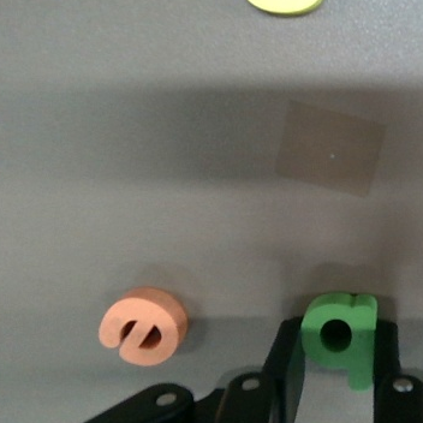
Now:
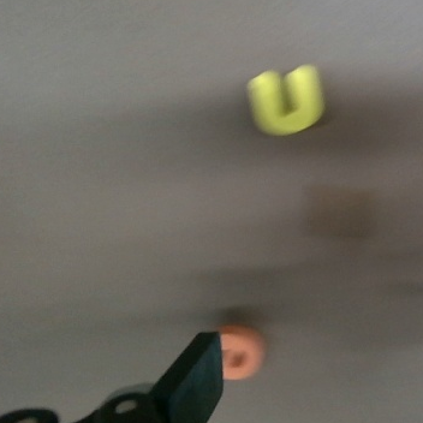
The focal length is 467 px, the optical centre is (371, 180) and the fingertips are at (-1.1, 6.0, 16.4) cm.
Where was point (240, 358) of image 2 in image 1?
[149, 336]
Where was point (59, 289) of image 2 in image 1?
out of view
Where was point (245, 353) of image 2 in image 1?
[156, 330]
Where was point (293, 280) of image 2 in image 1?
[246, 237]
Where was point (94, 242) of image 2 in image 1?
out of view
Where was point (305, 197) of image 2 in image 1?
[289, 116]
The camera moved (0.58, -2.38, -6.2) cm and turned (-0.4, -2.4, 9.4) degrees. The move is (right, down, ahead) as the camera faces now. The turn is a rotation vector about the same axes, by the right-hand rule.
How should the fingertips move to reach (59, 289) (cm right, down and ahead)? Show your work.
Same point in image 1: out of view, so can't triangulate
Depth by eye ~ 21.4 cm
Right of the camera ~ -14.5 cm
Down from the camera ~ 5.0 cm
Offset = (right, down, depth) - fingertips = (-14.5, 5.0, 21.4) - (-1.1, 6.0, 16.4) = (-13.4, -1.0, 5.0) cm
Between the fingers? no
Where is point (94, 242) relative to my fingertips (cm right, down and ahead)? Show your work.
Same point in image 1: out of view, so can't triangulate
Depth by eye ~ 20.7 cm
Right of the camera ~ -12.5 cm
Down from the camera ~ 2.7 cm
Offset = (right, down, depth) - fingertips = (-12.5, 2.7, 20.7) - (-1.1, 6.0, 16.4) = (-11.4, -3.3, 4.3) cm
Between the fingers? no
